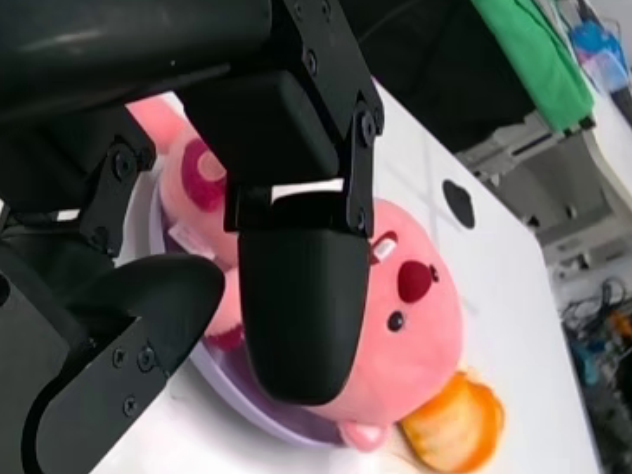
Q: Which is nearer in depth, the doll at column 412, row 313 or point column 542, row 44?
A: Looks like the doll at column 412, row 313.
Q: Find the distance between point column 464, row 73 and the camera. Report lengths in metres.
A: The camera is 1.000 m from point column 464, row 73.
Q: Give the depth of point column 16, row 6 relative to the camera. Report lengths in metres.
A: Estimated at 0.061 m.
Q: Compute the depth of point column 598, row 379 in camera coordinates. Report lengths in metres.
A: I'd estimate 1.504 m.
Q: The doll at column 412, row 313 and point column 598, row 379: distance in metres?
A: It comes to 1.328 m.
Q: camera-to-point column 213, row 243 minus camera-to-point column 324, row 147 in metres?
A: Roughly 0.178 m farther from the camera.
